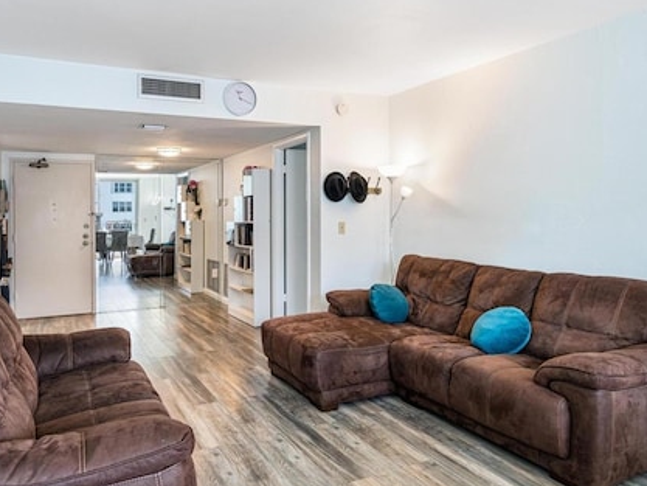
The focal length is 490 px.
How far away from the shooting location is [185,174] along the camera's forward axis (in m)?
9.15

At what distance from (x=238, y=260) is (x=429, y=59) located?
3.68 metres

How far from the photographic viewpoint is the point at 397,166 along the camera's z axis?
4451 millimetres

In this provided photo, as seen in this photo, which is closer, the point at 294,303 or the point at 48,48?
the point at 48,48

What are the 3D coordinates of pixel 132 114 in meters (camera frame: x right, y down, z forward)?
(-1.53, -1.03, 3.74)

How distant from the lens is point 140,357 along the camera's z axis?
4.39 meters

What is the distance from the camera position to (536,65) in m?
3.44

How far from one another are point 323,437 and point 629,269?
2.02m

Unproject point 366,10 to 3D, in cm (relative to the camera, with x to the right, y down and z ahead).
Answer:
(24, -129, 267)

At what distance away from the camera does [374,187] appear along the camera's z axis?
15.8ft

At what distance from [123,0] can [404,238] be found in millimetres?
3159

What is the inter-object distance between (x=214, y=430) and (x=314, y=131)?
9.13 feet

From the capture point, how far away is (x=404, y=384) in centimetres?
339

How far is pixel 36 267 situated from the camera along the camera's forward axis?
6.08 meters

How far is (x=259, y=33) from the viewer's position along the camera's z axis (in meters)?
2.95

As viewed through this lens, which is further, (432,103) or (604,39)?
(432,103)

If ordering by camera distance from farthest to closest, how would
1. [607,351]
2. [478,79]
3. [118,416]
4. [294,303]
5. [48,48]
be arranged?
[294,303]
[478,79]
[48,48]
[607,351]
[118,416]

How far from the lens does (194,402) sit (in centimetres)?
335

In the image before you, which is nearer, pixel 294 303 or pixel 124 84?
pixel 124 84

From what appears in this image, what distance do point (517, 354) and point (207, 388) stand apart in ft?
6.98

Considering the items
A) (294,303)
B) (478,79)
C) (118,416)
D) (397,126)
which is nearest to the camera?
(118,416)

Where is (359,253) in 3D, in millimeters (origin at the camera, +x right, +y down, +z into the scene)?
(330, 97, 4772)

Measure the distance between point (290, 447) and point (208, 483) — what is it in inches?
21.1
